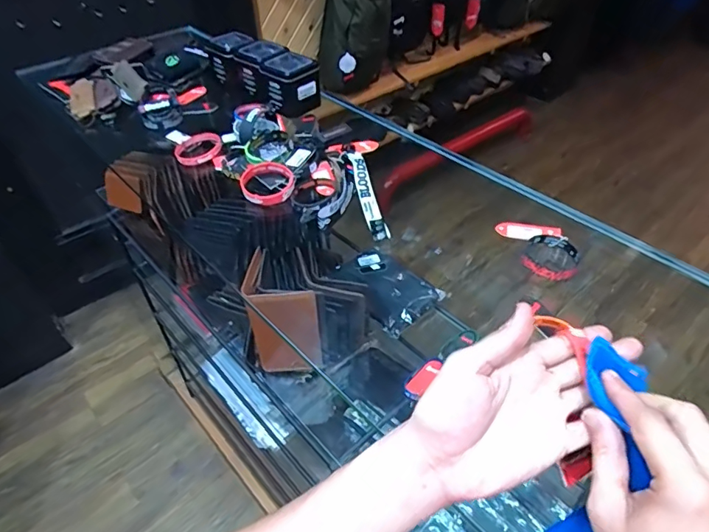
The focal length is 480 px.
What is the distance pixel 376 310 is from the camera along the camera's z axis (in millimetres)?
840

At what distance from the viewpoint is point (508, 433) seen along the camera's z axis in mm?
312

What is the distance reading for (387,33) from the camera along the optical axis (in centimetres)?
198.3

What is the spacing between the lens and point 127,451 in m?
1.586

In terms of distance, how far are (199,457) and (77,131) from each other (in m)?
1.063

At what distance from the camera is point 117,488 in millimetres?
1525

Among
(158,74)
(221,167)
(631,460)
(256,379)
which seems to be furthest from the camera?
(256,379)

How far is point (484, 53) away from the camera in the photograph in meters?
2.518

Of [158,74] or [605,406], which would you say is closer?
[605,406]

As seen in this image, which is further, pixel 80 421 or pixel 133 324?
pixel 133 324

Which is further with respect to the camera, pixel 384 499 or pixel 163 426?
pixel 163 426

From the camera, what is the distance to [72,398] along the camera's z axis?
5.814 feet

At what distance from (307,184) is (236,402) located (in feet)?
2.076

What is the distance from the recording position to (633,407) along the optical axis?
295 mm

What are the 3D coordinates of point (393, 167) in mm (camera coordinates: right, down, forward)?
(181, -459, 2245)

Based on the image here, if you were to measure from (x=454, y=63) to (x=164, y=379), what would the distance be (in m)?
2.035

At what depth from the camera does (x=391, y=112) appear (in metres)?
2.470

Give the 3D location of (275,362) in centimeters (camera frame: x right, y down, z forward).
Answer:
(-12.5, 15.2, 76.1)

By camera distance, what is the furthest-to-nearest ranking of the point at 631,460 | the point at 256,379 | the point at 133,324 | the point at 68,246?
1. the point at 133,324
2. the point at 68,246
3. the point at 256,379
4. the point at 631,460

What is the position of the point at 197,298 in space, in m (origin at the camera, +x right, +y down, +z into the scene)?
(-0.419, 0.085, 1.282)

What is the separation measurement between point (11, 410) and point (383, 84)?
2006 mm

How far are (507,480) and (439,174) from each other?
2.389 m

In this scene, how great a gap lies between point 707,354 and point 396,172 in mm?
1448
